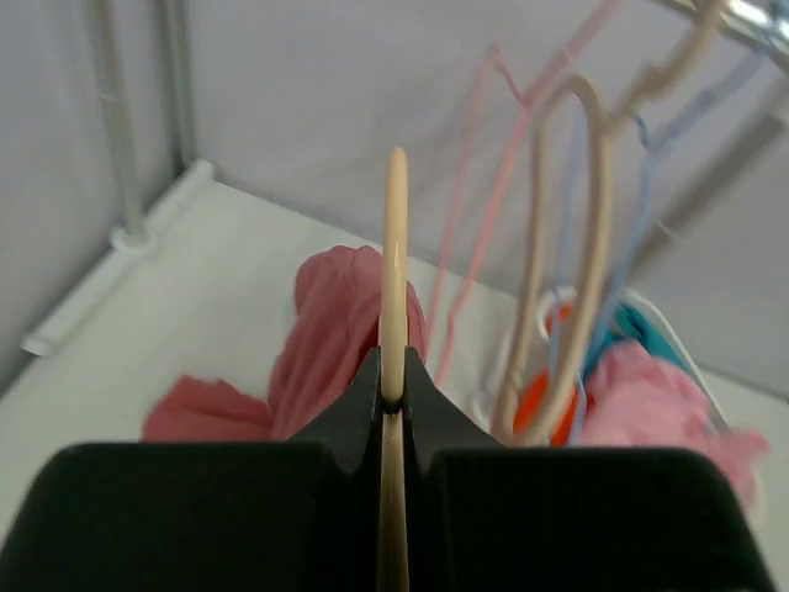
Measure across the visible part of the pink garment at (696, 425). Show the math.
Physical size ≈ 25.9 cm
Endpoints: (585, 384), (764, 451)
Size in pixels = √((764 − 585)² + (451 − 384)²) = 191 px
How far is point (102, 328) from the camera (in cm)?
58.9
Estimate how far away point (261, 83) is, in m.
0.628
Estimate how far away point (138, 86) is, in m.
0.592
